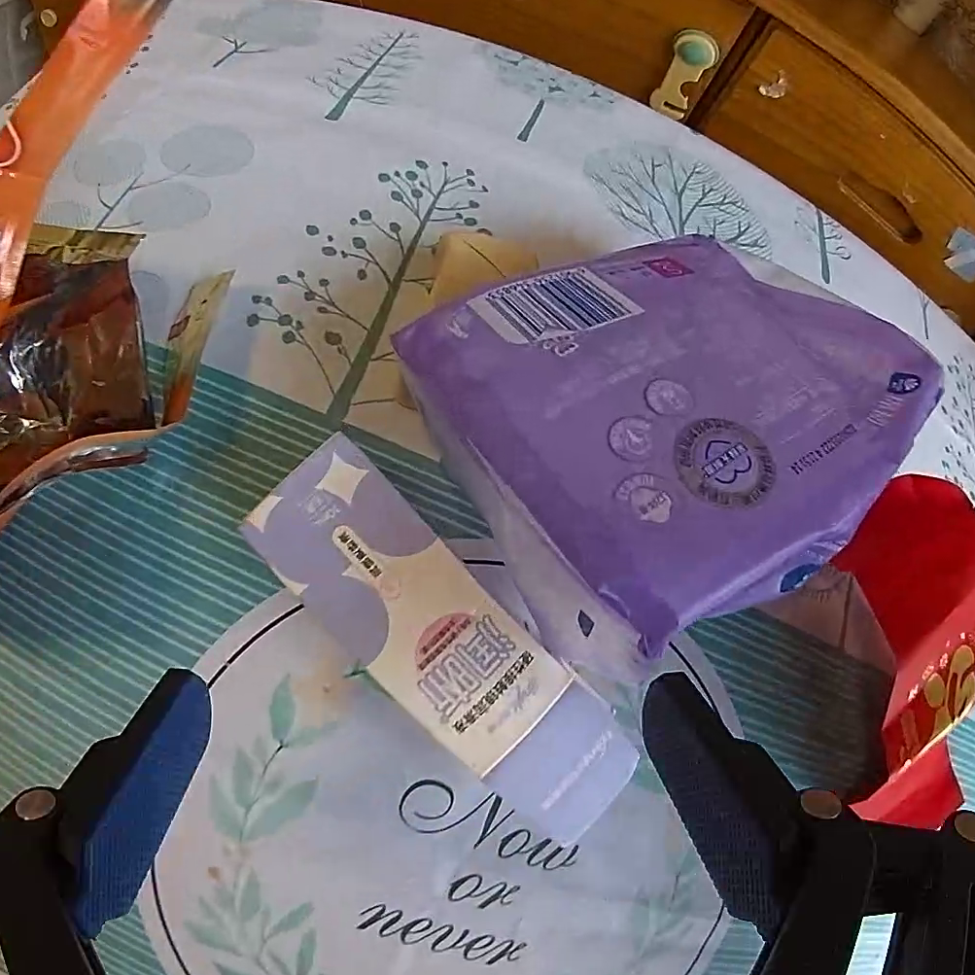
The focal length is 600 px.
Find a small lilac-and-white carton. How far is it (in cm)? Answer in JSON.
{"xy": [338, 534], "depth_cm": 13.7}
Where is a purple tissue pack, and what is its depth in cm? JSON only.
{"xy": [668, 429], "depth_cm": 10.9}
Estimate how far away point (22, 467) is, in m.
0.124
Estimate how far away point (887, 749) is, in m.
0.150
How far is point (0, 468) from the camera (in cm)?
11.8
